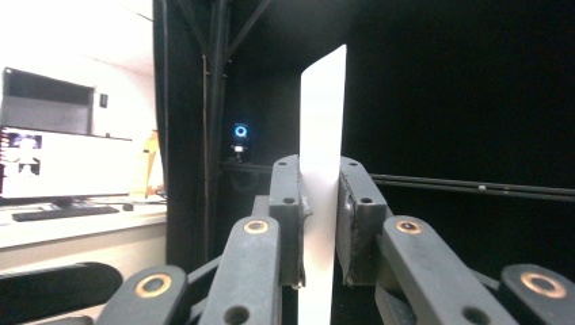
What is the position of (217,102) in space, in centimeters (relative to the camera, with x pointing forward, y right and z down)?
(156.9, -36.6, -32.0)

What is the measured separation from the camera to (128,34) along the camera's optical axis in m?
3.824

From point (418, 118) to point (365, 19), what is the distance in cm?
48.0

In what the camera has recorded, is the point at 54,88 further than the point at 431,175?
Yes

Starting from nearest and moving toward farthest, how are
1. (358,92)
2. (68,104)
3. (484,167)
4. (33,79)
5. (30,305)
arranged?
(30,305)
(484,167)
(358,92)
(33,79)
(68,104)

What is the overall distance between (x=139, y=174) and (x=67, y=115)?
1146 mm

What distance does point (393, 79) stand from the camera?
1180 mm

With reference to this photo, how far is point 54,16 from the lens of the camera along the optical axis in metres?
3.306

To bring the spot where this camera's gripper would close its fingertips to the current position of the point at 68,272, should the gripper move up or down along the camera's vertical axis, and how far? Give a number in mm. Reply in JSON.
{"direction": "down", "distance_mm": 300}

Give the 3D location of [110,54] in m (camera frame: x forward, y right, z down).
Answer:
(4.026, -2.427, -1.483)

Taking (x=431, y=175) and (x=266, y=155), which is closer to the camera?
(x=431, y=175)

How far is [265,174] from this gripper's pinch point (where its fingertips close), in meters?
1.435

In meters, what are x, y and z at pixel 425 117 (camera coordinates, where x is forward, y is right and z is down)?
(1.124, 0.534, -0.172)

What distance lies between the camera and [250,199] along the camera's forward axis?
5.260ft

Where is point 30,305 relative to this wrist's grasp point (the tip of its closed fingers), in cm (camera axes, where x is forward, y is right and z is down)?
(67.1, -69.7, 37.9)

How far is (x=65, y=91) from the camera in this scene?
3688 mm

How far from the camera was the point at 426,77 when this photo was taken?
3.666 ft

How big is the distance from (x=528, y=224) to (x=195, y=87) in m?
1.510

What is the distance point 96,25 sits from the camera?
359.8cm

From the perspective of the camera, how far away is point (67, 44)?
3.624m

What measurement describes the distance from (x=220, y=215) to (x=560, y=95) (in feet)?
5.142

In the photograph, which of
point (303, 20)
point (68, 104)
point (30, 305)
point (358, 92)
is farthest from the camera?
point (68, 104)

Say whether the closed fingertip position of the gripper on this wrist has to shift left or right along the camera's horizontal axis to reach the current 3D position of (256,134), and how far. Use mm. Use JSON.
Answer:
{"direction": "left", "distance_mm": 166}

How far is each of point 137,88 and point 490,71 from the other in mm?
4637

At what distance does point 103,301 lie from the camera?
0.909 m

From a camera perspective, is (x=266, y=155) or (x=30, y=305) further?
(x=266, y=155)

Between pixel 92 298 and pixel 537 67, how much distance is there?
1580 millimetres
